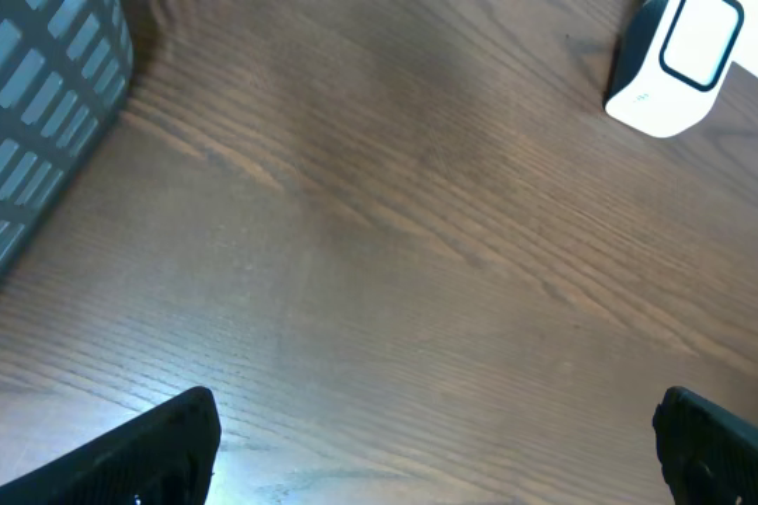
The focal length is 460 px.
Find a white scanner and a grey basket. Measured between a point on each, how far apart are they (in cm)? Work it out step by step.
White scanner: pixel (680, 35), depth ≈ 40.9 cm
Grey basket: pixel (56, 49), depth ≈ 20.1 cm
Offset across the image ≈ 40.6 cm
Depth offset = 40.9 - 20.1 = 20.8 cm
Straight-line distance = √(offset across the image² + depth offset²) = √(40.6² + 20.8²) = 45.6 cm
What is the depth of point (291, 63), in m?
0.367
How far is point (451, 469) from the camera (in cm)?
38.2
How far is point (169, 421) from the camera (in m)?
0.078
